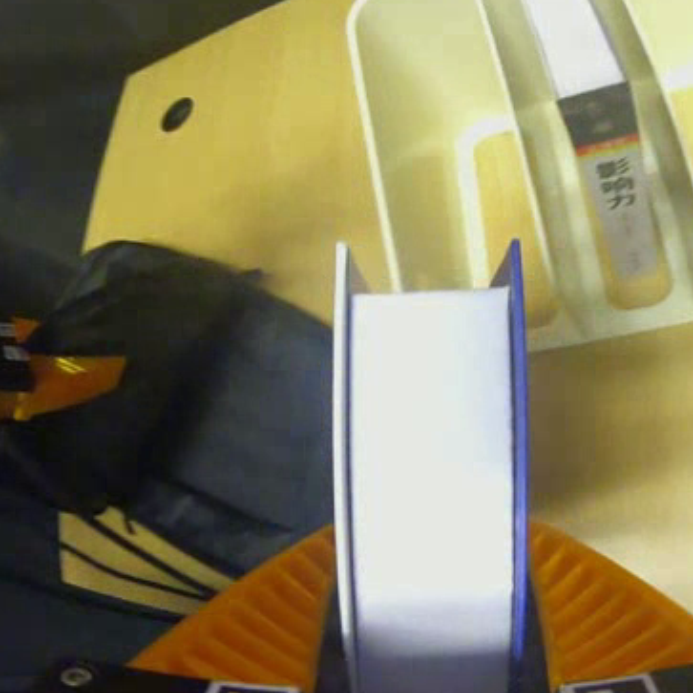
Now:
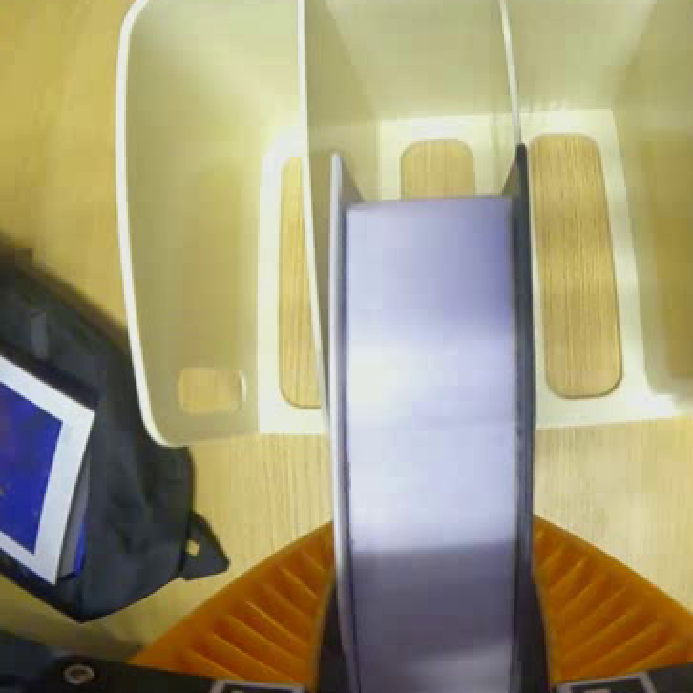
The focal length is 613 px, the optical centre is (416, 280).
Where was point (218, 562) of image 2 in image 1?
hidden
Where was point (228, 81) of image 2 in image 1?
[428, 76]
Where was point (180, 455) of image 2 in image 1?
hidden
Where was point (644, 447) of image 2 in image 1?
out of view
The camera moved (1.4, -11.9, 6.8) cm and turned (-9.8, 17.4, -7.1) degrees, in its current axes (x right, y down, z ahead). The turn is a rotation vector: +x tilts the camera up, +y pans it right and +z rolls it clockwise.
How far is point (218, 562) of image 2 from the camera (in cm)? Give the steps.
In image 1: hidden, so can't triangulate
Estimated depth ≈ 35.3 cm
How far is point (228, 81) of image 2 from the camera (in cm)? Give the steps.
In image 1: (428, 76)
Lens distortion: too large to triangulate
Estimated depth ≈ 30.9 cm
